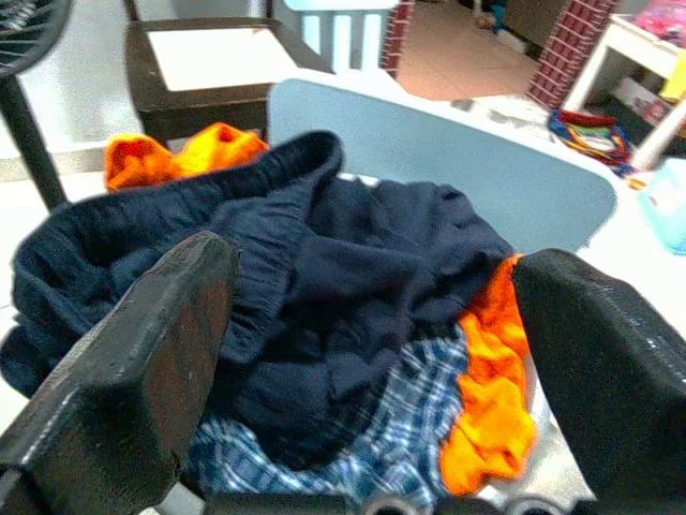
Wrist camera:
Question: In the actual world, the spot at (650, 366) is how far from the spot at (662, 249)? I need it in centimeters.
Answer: 158.6

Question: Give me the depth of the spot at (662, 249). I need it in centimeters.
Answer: 133.0

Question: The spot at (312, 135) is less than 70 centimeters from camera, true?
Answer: yep

